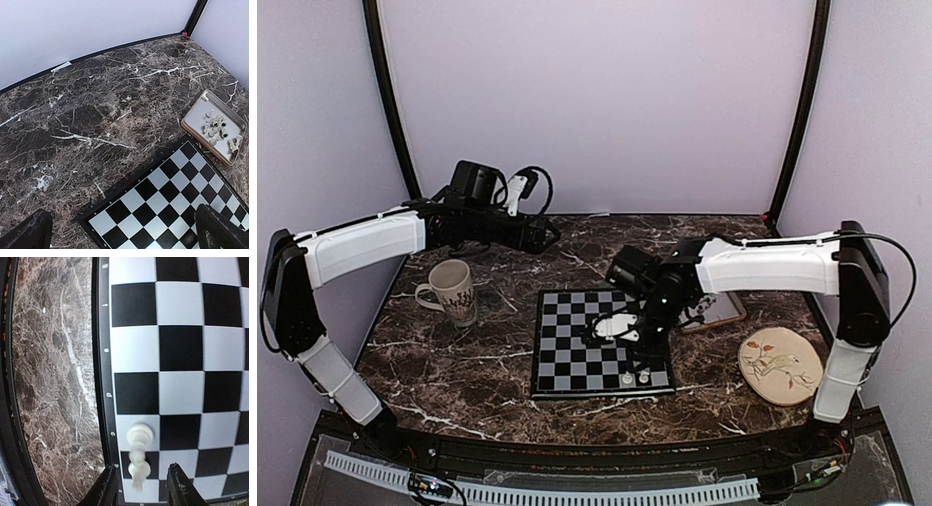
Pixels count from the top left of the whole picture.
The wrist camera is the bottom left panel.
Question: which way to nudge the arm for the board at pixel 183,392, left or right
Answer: Right, judging by the image.

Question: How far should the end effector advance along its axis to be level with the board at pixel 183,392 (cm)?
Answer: That'd be 4.5 cm.

